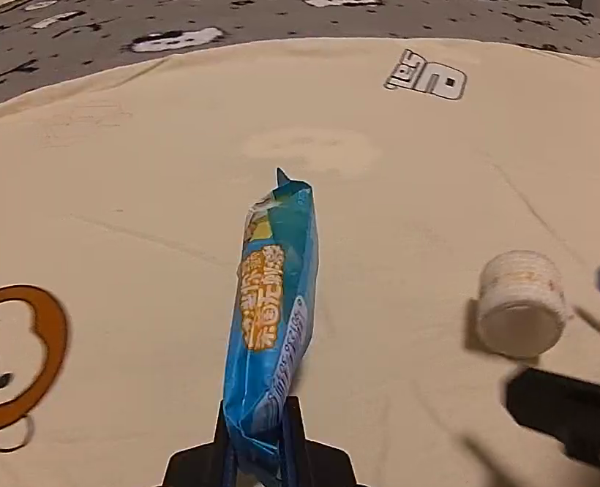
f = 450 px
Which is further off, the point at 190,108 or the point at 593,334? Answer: Comparing the point at 190,108 with the point at 593,334, the object at greater depth is the point at 190,108.
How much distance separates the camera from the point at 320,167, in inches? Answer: The z-distance from the camera to the point at 320,167 is 9.5 in.
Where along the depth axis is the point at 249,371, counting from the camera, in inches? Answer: The camera's distance to the point at 249,371 comes out to 3.7 in.
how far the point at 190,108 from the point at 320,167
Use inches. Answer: A string stretched from the point at 190,108 to the point at 320,167 would measure 4.4 in.
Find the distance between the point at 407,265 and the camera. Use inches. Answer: The range from the camera to the point at 407,265 is 7.5 in.
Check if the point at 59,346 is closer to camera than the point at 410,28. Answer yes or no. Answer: Yes
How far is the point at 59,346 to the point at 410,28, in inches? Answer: The estimated distance from the point at 410,28 to the point at 59,346 is 17.6 in.
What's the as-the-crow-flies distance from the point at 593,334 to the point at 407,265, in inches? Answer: The Euclidean distance from the point at 593,334 to the point at 407,265 measures 3.6 in.
